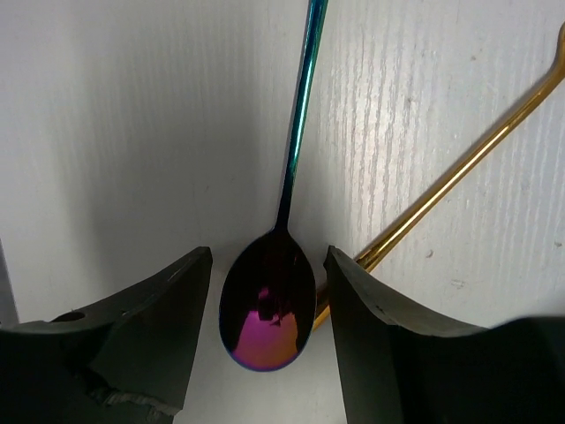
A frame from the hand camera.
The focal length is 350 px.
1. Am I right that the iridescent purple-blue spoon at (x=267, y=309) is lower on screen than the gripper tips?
yes
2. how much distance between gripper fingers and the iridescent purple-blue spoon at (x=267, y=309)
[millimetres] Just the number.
23
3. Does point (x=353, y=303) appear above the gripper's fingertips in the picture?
no
